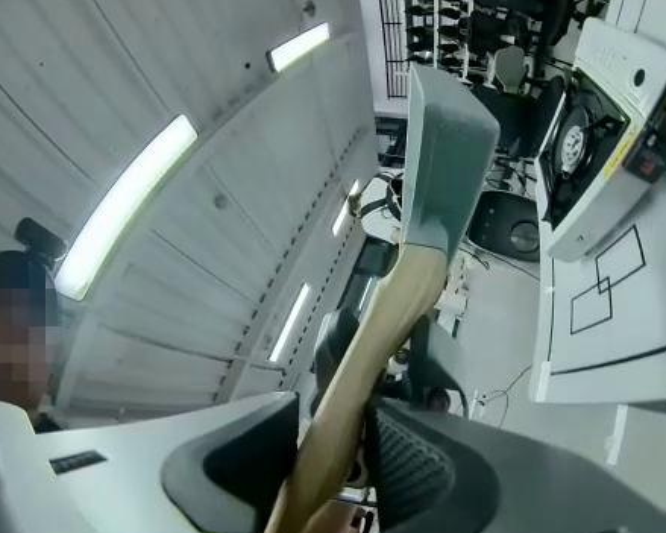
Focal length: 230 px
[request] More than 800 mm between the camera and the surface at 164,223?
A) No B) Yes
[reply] B
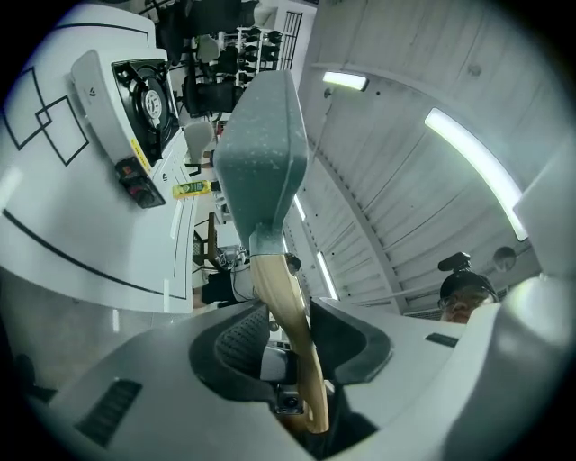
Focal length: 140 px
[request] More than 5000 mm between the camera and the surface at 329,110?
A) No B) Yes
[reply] A
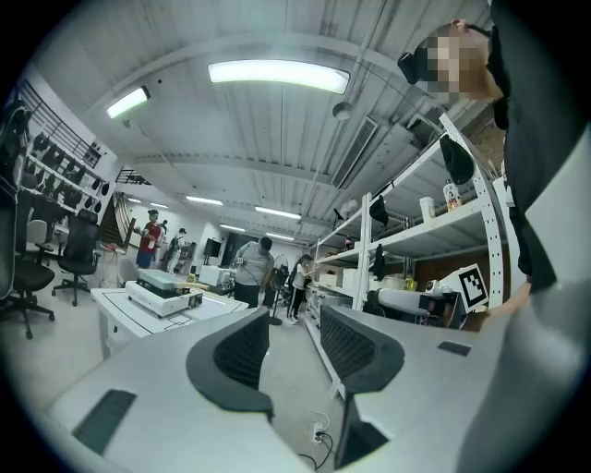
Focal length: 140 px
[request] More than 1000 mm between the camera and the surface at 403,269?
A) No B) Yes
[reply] B
